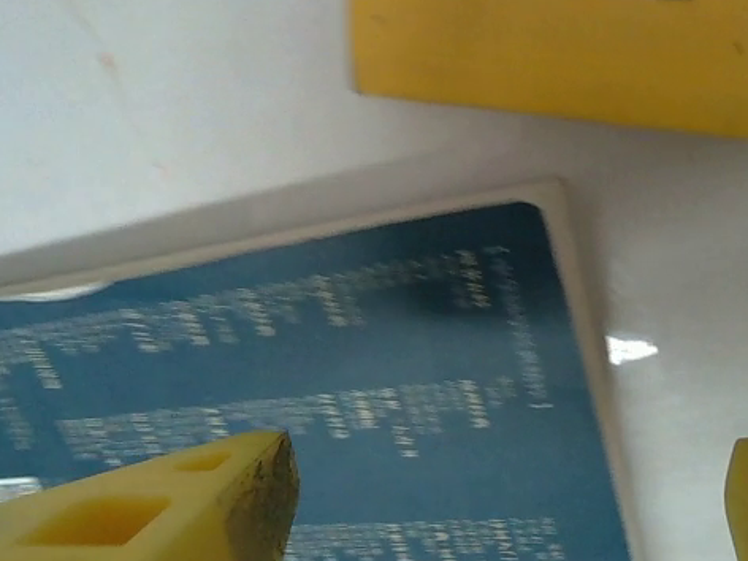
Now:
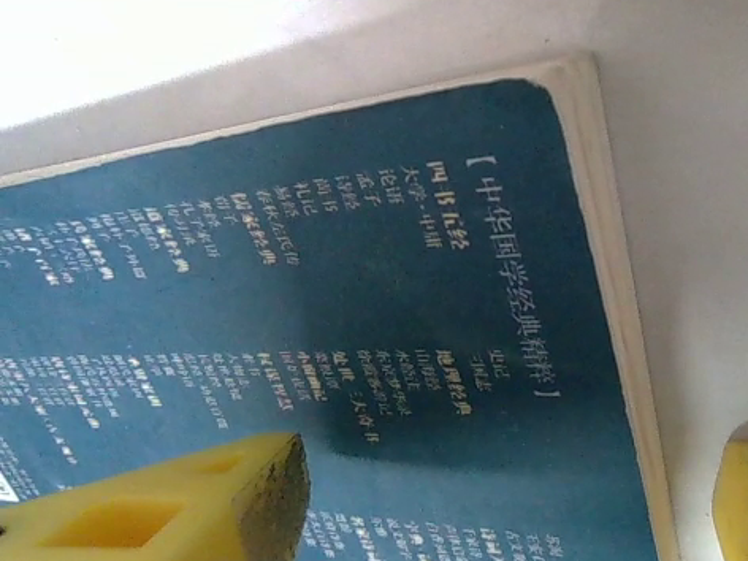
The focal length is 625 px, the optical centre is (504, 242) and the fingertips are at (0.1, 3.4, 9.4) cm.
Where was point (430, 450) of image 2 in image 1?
[455, 459]
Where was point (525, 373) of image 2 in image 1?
[527, 392]
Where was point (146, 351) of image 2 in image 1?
[224, 400]
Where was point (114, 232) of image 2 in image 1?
[213, 308]
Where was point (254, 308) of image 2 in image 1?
[322, 360]
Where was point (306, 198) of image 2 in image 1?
[371, 278]
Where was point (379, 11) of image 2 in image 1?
[415, 152]
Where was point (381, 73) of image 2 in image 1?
[415, 191]
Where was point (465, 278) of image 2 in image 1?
[483, 328]
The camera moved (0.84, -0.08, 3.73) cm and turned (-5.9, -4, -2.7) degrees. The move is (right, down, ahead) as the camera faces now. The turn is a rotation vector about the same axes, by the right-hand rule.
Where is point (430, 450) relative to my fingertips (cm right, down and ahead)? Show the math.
In image 1: (455, 459)
Lens distortion: small
Corrected for the turn = (455, 459) rotated by (5.9, 4, 2.7) degrees = (491, 387)
Shift in y = 387 − 450 = -63 px
Pixels from centre = 387 − 242 = 145 px
Depth = (focal length × move down − pixels from centre × move ahead) ÷ shift = (625 × (-0.08) − 145 × 3.73) ÷ (-63) = (-50 − 540.85) ÷ (-63) = -590.85 ÷ (-63) = 9.4 cm
Right of the camera = (x − centre x) × depth ÷ focal length = (430 − 504) × 9.4 ÷ 625 = -1.1 cm
Down from the camera = (y − centre y) × depth ÷ focal length = (450 − 242) × 9.4 ÷ 625 = 3.1 cm
Offset = (right, down, depth) − fingertips = (-1.1, 3.1, 9.4) − (0.1, 3.4, 9.4) = (-1.2, -0.3, 0.0) cm
Is that point where the fingertips would close? yes
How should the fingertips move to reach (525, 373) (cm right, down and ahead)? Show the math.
In image 1: (527, 392)
Lens distortion: small
Corrected for the turn = (527, 392) rotated by (5.9, 4, 2.7) degrees = (565, 328)
Shift in y = 328 − 373 = -45 px
Pixels from centre = 328 − 242 = 86 px
Depth = (focal length × move down − pixels from centre × move ahead) ÷ shift = (625 × (-0.08) − 86 × 3.73) ÷ (-45) = (-50 − 320.78) ÷ (-45) = -370.78 ÷ (-45) = 8.2 cm
Right of the camera = (x − centre x) × depth ÷ focal length = (525 − 504) × 8.2 ÷ 625 = 0.3 cm
Down from the camera = (y − centre y) × depth ÷ focal length = (373 − 242) × 8.2 ÷ 625 = 1.7 cm
Offset = (right, down, depth) − fingertips = (0.3, 1.7, 8.2) − (0.1, 3.4, 9.4) = (0.2, -1.7, -1.2) cm
Is that point where the fingertips would close? no
